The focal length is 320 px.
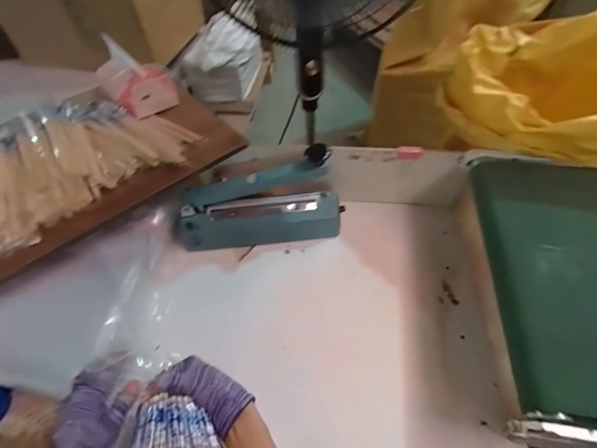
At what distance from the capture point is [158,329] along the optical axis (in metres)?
0.55

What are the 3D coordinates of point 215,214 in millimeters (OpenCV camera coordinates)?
(-156, -19, 606)

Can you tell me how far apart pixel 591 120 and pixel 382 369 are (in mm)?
460

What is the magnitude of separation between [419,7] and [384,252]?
1.01 metres

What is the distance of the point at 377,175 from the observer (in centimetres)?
64.1

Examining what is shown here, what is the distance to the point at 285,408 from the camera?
1.523ft

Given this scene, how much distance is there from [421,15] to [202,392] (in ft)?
4.45

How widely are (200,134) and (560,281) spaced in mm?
621

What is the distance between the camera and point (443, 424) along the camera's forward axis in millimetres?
454

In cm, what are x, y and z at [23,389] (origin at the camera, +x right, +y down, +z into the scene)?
(-42.3, 25.5, 49.6)

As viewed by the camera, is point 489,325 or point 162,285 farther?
point 162,285

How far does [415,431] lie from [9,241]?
0.64 m

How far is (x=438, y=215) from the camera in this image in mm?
660

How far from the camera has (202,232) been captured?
0.62 meters

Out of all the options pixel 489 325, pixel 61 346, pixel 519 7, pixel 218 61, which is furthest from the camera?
pixel 218 61

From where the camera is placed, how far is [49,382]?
0.48 m

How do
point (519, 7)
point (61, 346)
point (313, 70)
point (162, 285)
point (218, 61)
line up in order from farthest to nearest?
point (218, 61) > point (519, 7) > point (313, 70) > point (162, 285) > point (61, 346)

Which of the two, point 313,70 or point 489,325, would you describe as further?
point 313,70

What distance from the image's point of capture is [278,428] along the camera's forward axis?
0.46 m

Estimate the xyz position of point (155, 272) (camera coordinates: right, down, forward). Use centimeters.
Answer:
(-26.3, 8.9, 59.4)

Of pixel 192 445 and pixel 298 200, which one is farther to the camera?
pixel 298 200

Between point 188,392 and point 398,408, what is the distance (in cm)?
29.6

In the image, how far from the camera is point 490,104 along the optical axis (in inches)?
20.07
